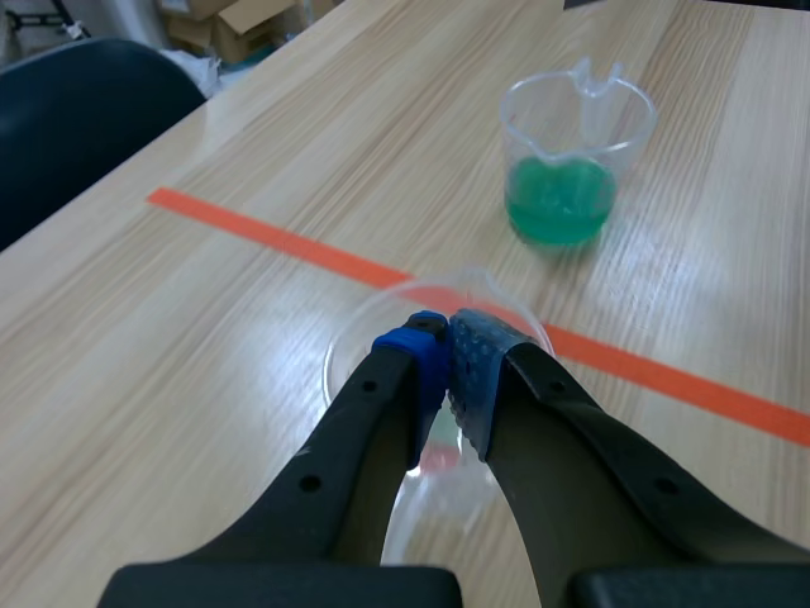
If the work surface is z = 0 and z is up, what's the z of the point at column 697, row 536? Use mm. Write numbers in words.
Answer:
One hundred ninety-nine millimetres.
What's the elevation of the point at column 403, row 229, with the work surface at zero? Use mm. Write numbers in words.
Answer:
Zero millimetres.
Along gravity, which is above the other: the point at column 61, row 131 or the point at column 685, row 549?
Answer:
The point at column 685, row 549.
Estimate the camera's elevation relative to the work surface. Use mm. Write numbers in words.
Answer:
Two hundred fifty-nine millimetres.
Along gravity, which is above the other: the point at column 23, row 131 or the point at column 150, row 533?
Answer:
The point at column 23, row 131.
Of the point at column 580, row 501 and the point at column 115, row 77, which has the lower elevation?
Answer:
The point at column 115, row 77.
